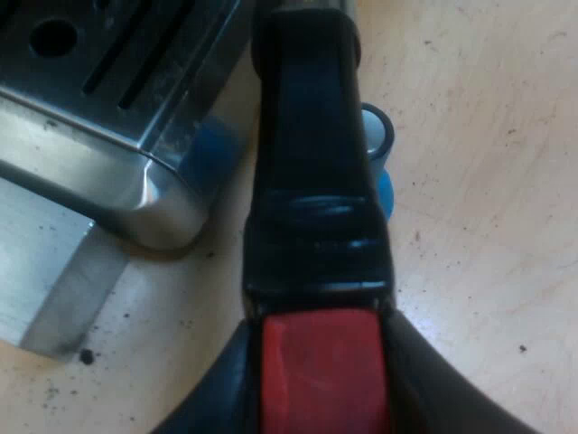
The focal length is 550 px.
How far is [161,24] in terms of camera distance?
0.739 ft

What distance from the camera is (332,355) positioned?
0.088m

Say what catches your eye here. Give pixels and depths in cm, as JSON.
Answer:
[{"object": "holder", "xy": [312, 136], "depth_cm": 10.9}, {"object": "table", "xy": [488, 181], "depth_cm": 27.3}]

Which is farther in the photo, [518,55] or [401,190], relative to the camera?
[518,55]

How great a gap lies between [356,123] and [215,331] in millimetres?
155

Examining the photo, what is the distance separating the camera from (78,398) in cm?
22.9

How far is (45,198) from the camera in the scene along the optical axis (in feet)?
0.674

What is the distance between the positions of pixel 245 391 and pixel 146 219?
0.136m

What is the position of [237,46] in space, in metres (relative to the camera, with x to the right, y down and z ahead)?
(-0.025, -0.077, 0.229)

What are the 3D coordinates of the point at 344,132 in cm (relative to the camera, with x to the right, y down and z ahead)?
(1.0, -1.9, 10.8)

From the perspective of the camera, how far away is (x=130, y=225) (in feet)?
0.711

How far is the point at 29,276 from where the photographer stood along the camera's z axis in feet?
0.642

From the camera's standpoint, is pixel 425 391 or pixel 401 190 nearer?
pixel 425 391

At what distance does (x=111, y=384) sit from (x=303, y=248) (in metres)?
0.169

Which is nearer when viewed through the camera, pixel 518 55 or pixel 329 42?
pixel 329 42

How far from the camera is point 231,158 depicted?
0.825 feet

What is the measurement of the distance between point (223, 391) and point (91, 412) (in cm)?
16.7

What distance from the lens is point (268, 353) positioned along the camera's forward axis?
88 mm
